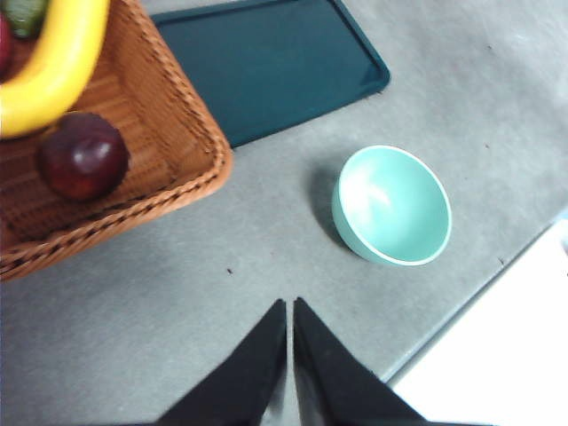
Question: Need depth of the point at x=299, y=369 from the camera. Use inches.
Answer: 4.2

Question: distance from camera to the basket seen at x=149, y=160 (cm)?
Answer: 35.4

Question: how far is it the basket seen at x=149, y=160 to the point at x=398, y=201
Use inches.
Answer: 10.1

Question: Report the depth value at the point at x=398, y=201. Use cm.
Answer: 43.7

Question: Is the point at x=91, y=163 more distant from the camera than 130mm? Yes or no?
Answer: Yes

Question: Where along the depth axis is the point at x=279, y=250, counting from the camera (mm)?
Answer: 375

